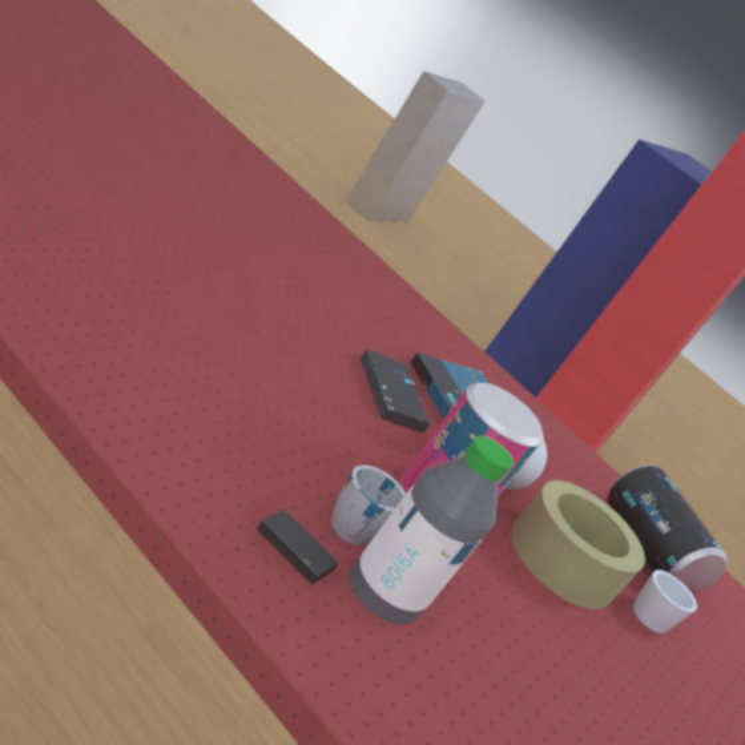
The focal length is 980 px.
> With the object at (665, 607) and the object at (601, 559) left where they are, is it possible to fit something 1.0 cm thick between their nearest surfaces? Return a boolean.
True
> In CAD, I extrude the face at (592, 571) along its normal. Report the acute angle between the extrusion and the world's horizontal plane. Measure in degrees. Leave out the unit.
0
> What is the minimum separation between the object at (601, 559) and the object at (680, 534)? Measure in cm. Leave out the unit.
5.5
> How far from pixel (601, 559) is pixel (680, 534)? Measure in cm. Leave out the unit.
14.6
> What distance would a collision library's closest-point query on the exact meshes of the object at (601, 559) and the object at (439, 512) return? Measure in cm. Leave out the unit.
15.1
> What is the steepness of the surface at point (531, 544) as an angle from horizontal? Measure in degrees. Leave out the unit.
90
